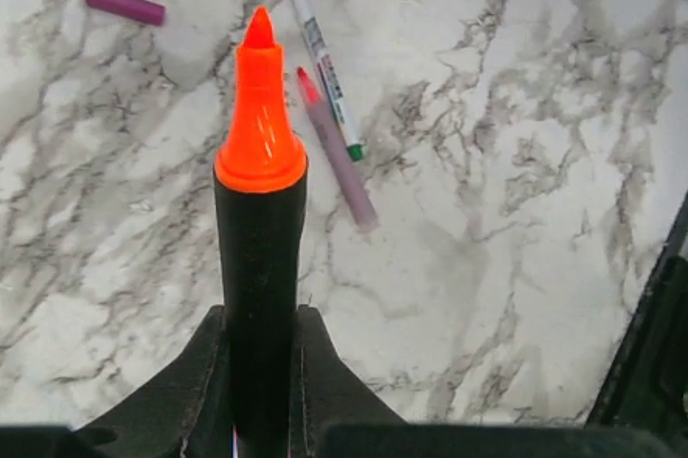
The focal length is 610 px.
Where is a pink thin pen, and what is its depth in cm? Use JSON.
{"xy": [319, 112], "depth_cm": 35.6}
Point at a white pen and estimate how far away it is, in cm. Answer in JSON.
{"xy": [306, 17], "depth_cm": 37.3}
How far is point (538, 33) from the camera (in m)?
0.46
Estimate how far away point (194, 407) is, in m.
0.09
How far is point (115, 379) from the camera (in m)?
0.28
